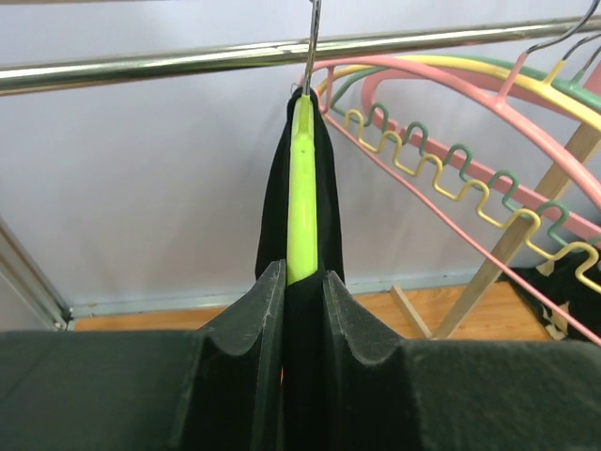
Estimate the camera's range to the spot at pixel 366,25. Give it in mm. 398
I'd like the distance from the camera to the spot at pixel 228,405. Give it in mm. 51
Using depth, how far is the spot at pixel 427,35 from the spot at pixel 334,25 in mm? 245
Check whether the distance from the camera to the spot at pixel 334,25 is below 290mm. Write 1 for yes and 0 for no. 0
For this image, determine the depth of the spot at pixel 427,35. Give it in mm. 182
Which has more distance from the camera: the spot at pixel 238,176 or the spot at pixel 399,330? spot at pixel 399,330
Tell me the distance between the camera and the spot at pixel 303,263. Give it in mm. 139
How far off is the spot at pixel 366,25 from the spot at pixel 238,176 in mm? 247
